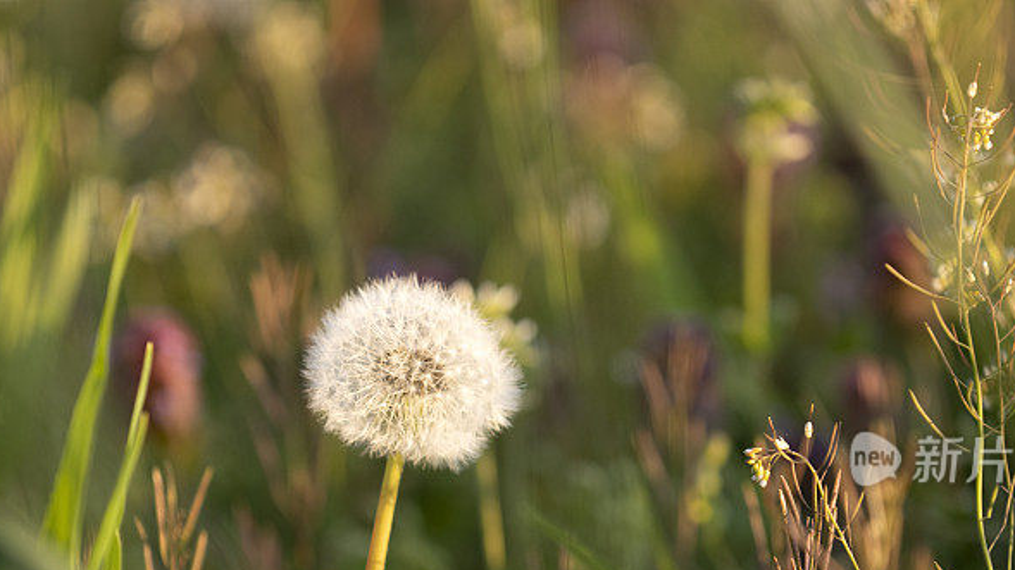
Operator: To pick up the white dandelion puff near [410, 374], how wide is it across?
a) 19 mm
b) 39 mm
c) 80 mm
Robot: b) 39 mm
Operator: How far back from the lens is the thin plant stem near [757, 254]?
a) 496 mm
b) 829 mm
Robot: a) 496 mm
